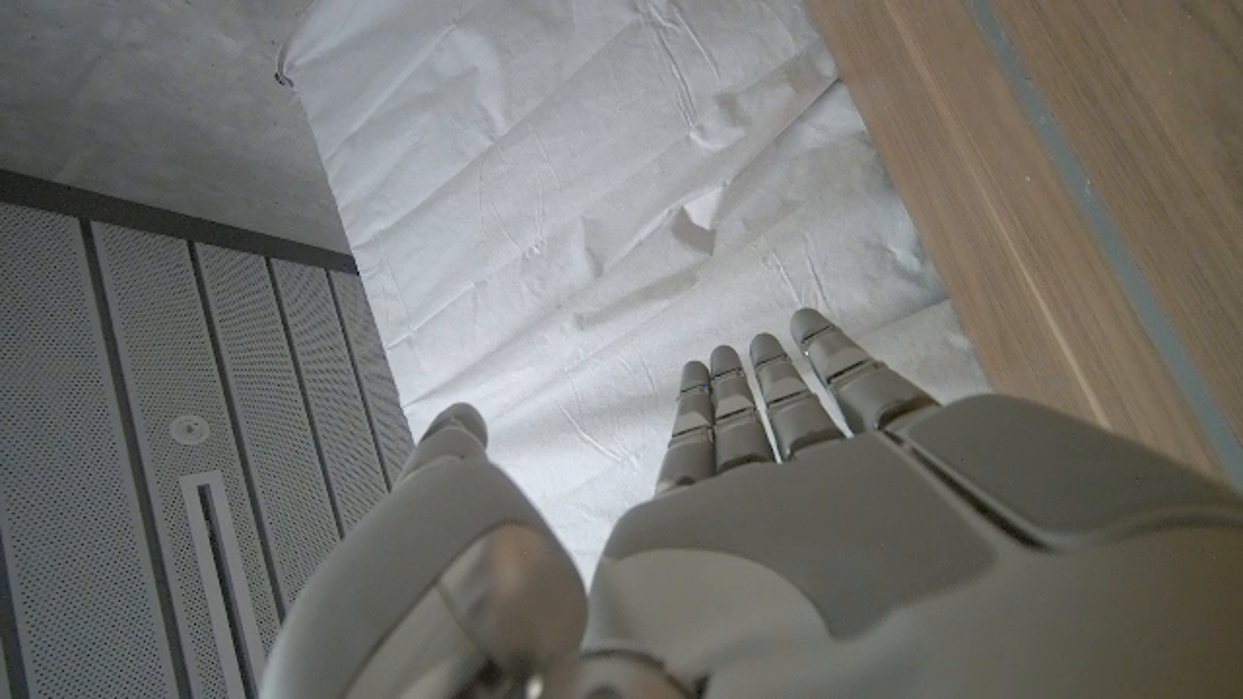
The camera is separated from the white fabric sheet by 71.9 cm.
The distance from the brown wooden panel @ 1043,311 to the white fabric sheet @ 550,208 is 62.7 cm.
